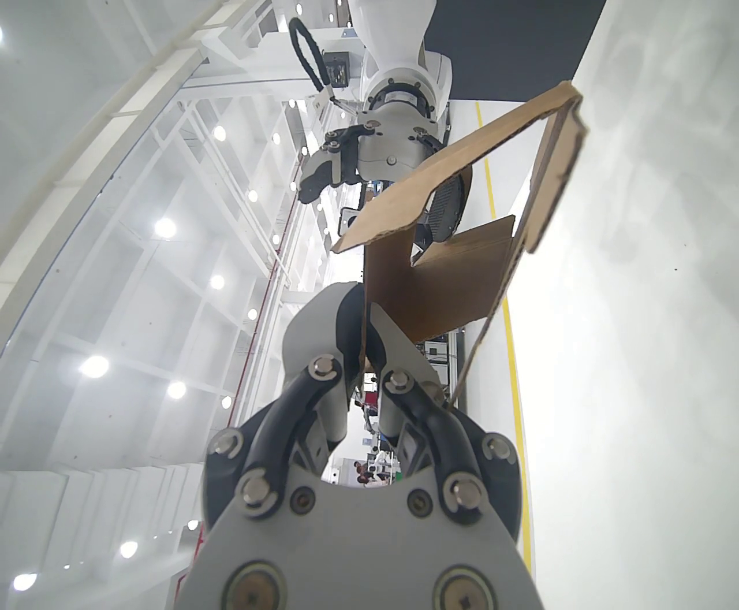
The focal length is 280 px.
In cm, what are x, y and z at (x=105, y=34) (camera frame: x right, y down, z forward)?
(-334.7, -358.6, 308.5)

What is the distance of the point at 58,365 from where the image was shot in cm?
318.1

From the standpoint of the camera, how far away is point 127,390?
393.2 cm

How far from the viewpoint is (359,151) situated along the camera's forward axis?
0.227m

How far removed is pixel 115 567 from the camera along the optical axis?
3.344 m

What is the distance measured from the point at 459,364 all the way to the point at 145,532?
513.1 cm

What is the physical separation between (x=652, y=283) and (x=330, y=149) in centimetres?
32.5

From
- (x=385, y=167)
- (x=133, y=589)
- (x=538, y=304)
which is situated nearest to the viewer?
(x=385, y=167)

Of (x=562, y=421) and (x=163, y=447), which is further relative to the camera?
(x=163, y=447)

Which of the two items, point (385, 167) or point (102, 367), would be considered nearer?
point (385, 167)

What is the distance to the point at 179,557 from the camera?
4.191 meters

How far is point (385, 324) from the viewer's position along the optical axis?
0.386ft

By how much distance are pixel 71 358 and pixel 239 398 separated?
2.905m

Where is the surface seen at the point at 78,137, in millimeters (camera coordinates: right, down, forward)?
(-3578, -2168, 3158)

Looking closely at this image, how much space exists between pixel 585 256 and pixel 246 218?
6.338 metres

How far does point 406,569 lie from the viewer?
4.7cm

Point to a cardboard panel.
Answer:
(455, 277)

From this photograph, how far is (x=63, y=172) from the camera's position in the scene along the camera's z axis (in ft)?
10.115
